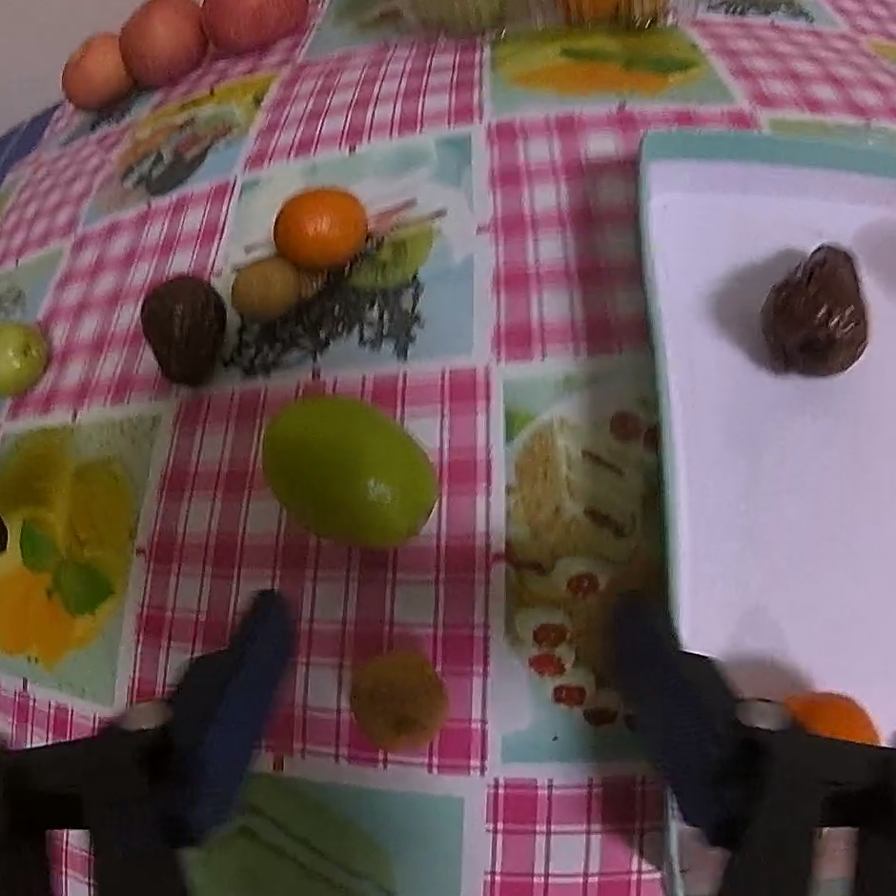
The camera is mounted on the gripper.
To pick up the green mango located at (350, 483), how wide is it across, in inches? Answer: 2.0 in
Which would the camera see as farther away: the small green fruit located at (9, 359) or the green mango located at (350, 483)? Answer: the small green fruit
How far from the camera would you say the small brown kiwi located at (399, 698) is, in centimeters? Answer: 12.8 cm
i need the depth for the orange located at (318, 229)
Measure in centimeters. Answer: 19.0 cm
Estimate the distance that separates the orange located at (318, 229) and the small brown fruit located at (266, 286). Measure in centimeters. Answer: 2.7 cm
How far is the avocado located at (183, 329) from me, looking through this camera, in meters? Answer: 0.189 m
